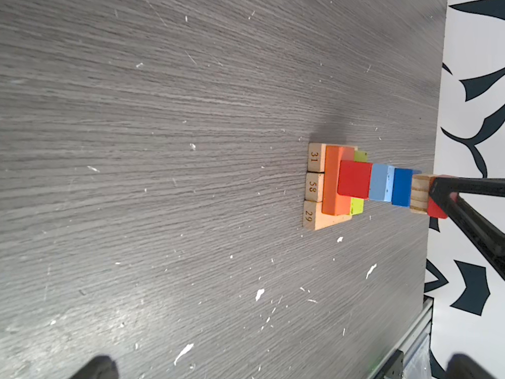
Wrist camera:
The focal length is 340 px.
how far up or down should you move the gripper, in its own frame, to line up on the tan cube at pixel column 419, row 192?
down: 4.0 cm

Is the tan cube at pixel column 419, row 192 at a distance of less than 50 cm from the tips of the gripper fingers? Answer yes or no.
yes

